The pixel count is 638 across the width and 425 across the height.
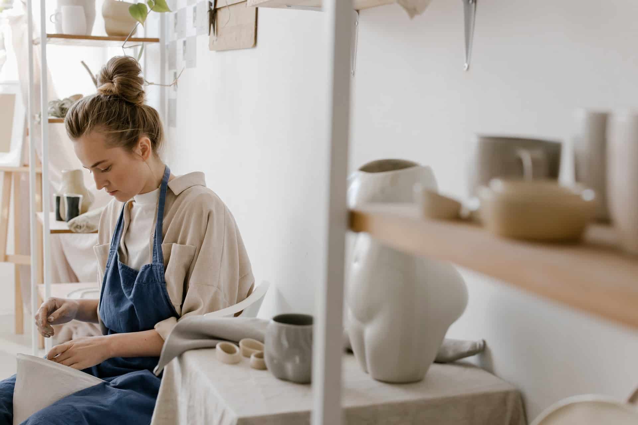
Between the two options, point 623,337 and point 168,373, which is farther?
point 168,373

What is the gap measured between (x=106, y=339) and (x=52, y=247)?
6.40 ft

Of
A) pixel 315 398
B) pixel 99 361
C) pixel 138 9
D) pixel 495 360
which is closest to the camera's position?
pixel 315 398

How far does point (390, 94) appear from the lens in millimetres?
1302

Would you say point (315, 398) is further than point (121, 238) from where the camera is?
No

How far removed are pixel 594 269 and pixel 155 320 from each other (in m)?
1.34

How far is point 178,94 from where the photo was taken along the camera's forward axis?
278 cm

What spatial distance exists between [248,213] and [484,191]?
164 centimetres

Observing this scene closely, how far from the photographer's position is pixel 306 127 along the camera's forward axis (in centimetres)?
170

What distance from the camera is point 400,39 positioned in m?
1.27

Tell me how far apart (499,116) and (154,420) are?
0.78 meters

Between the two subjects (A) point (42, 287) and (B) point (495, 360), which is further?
(A) point (42, 287)

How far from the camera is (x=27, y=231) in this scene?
363 centimetres

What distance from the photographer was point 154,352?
1.52 m

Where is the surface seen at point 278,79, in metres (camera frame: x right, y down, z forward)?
(-0.12, -0.39, 1.85)

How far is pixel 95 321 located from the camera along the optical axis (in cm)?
189

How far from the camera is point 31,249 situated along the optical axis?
125 inches

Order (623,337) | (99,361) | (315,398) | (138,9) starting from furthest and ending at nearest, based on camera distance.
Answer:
(138,9)
(99,361)
(623,337)
(315,398)

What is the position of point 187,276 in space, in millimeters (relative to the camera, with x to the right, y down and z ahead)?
(-329, 159, 1587)

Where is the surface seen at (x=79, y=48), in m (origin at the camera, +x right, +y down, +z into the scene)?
(-1.46, -1.00, 3.88)

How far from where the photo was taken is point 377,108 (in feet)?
4.42

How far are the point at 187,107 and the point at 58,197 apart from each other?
0.70 meters

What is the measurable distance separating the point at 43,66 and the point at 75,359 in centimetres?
160
